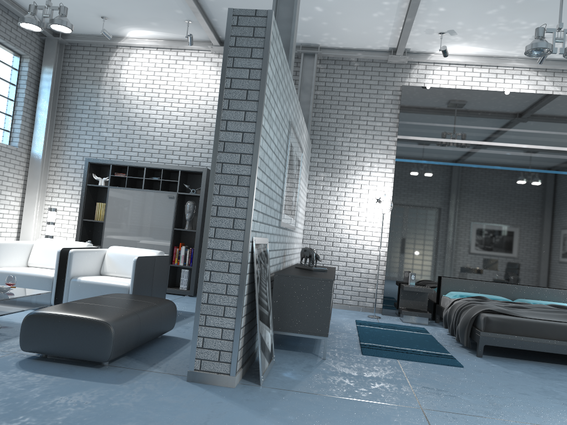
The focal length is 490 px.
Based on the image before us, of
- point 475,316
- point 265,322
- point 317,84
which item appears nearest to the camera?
point 265,322

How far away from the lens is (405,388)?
11.6ft

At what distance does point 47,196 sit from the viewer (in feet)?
26.9

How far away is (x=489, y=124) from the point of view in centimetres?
731

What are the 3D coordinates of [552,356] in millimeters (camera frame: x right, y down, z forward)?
(2945, 1574, 5380)

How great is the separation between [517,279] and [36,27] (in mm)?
7180

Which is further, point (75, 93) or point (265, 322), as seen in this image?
point (75, 93)

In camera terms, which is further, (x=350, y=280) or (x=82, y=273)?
(x=350, y=280)

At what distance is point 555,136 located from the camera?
719 cm

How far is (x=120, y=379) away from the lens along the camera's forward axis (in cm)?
310

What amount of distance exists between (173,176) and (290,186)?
316cm

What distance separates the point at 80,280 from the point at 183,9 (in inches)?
157

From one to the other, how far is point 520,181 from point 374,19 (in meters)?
3.19

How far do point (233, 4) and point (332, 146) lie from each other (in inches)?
100

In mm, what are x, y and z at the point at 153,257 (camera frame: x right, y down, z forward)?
(-1407, 489, 5322)

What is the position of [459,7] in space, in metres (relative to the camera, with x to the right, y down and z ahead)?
(2.14, -2.50, 5.98)

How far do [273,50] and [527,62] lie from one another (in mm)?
5386

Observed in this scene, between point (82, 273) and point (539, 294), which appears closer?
point (82, 273)

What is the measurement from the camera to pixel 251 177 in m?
3.23

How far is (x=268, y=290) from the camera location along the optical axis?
3827mm

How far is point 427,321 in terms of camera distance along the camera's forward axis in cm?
678

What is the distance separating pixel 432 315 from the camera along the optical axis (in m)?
7.23

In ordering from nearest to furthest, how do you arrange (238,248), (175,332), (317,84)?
(238,248) → (175,332) → (317,84)
